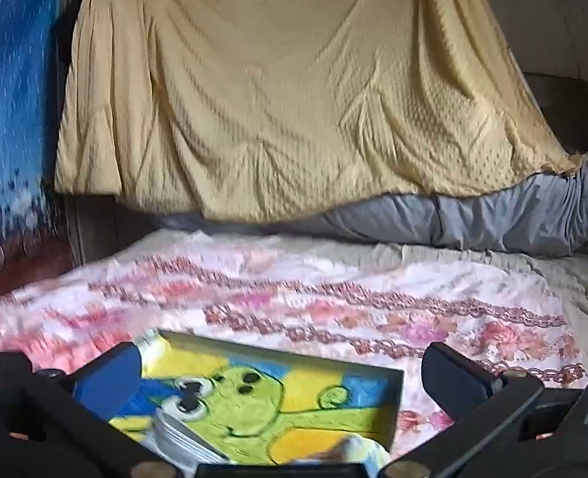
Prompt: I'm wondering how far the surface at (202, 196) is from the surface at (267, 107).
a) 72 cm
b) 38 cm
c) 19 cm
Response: b)

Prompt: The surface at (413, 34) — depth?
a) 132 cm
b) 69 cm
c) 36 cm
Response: a)

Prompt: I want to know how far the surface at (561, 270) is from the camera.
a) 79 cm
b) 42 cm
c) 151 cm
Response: a)

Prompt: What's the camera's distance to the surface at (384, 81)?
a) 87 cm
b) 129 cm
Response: b)

